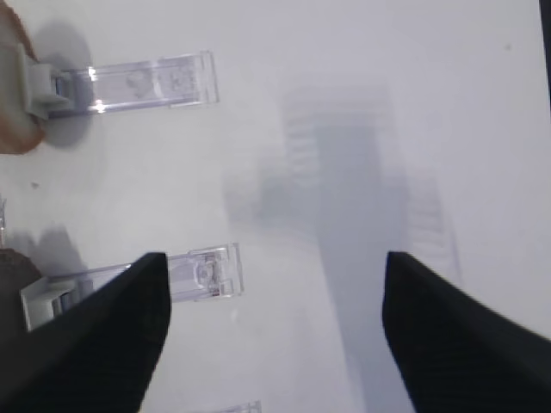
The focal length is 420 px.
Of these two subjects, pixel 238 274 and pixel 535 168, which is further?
pixel 535 168

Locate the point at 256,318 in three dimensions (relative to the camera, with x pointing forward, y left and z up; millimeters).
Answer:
(328, 17, -98)

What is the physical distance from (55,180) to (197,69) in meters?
0.132

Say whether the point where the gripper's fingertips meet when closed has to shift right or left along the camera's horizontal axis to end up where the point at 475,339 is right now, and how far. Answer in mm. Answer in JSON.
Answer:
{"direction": "right", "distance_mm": 35}

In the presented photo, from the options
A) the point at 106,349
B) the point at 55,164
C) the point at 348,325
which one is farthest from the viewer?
the point at 348,325

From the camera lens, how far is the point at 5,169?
30.6 centimetres

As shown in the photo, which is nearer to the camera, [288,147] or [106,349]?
[106,349]

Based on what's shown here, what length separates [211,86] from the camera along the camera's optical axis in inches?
12.49

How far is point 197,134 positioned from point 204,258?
0.095 m

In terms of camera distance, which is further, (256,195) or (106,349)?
(256,195)

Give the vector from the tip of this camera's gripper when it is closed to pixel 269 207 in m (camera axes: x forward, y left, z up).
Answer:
(0.203, 0.007, 0.014)

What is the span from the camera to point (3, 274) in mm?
250

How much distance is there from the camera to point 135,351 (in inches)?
3.80

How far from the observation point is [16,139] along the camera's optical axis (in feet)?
0.817

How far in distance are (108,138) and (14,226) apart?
93 millimetres

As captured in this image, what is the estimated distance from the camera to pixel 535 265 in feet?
1.151

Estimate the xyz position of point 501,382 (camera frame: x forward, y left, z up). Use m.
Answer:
(0.064, -0.034, -0.028)

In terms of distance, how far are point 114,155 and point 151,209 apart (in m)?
0.048

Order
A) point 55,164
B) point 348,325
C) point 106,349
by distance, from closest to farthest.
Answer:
1. point 106,349
2. point 55,164
3. point 348,325

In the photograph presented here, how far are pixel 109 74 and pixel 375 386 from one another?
31.7 centimetres

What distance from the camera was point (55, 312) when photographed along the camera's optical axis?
276 mm

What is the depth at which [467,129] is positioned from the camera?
34.0 cm

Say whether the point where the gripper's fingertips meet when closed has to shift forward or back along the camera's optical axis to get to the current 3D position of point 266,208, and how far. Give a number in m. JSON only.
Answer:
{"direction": "forward", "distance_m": 0.203}

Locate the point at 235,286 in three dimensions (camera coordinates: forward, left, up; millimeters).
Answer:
(326, 33, -73)

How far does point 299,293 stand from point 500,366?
10.70 inches

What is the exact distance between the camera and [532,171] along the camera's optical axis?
1.137 feet

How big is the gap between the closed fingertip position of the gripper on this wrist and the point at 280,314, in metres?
0.219
